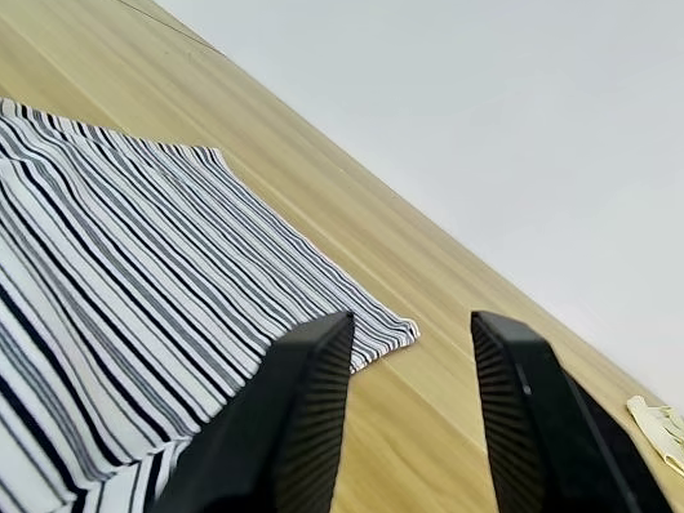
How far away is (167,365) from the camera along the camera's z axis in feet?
0.658

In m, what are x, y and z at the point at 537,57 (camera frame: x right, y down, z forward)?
(0.290, -0.294, 0.587)

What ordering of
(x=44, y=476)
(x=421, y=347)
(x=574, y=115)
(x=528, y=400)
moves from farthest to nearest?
(x=574, y=115)
(x=421, y=347)
(x=44, y=476)
(x=528, y=400)

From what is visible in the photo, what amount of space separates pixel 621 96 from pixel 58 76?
2.261 feet

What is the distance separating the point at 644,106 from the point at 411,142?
1.128 feet

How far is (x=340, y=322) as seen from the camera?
0.291 feet

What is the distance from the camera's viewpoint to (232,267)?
0.307 meters

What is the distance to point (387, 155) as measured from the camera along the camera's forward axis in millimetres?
700

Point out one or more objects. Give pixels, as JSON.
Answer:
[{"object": "shirt", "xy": [84, 258]}]

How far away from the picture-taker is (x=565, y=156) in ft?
1.965

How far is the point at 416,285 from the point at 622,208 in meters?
0.384

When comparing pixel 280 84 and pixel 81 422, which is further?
pixel 280 84

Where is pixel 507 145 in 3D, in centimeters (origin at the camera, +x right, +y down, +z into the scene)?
(26.6, -17.8, 62.8)

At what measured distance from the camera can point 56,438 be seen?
14.1 centimetres

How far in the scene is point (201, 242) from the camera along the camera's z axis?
1.029 ft

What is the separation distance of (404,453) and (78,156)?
0.316m

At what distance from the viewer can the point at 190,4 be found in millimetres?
760

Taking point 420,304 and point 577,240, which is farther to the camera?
point 577,240
